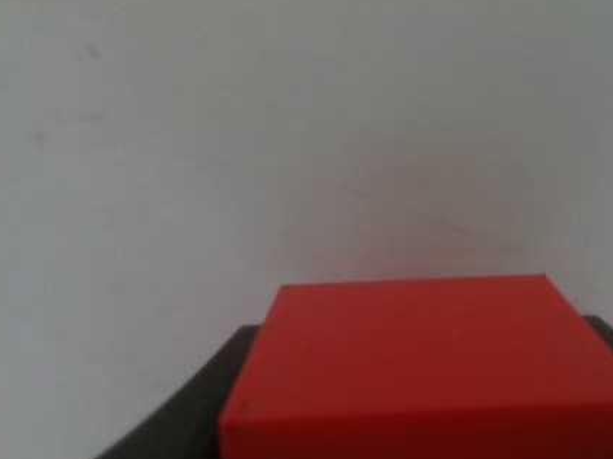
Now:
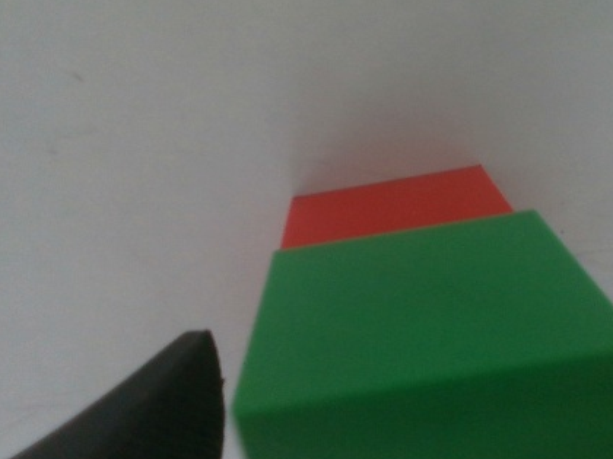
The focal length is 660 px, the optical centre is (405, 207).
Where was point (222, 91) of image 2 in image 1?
[264, 85]
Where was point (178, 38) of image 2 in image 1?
[224, 16]
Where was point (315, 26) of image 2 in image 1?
[386, 29]
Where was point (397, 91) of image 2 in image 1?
[465, 116]
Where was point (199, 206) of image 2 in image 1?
[210, 218]
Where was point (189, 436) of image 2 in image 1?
on the gripper
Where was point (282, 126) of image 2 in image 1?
[327, 137]
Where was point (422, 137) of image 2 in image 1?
[484, 173]
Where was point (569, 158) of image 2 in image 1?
out of view
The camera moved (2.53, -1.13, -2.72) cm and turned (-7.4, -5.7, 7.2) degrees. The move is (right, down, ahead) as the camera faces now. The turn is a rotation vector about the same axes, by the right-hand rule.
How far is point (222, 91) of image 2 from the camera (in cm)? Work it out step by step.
Same point in image 1: (264, 85)
Lens distortion: small
With the camera's turn undone = (264, 85) rotated by (7.4, 5.7, -7.2) degrees = (308, 12)
Parallax in x = 308 - 222 = 86 px
Pixels from centre = 308 - 405 = -97 px
Depth = (focal length * move right - pixels from centre * move ahead) / parallax = (660 * 2.53 - (-97) * (-2.72)) / 86 = (1669.8 - 263.84) / 86 = 1405.96 / 86 = 16.3 cm
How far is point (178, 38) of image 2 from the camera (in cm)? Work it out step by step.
Same point in image 1: (224, 16)
Lens distortion: small
With the camera's turn undone = (224, 16) rotated by (7.4, 5.7, -7.2) degrees = (258, -53)
Parallax in y = -53 - 38 = -91 px
Pixels from centre = -53 - 207 = -260 px
Depth = (focal length * move down - pixels from centre * move ahead) / parallax = (660 * (-1.13) - (-260) * (-2.72)) / (-91) = (-745.8 - 707.2) / (-91) = -1453 / (-91) = 16.0 cm
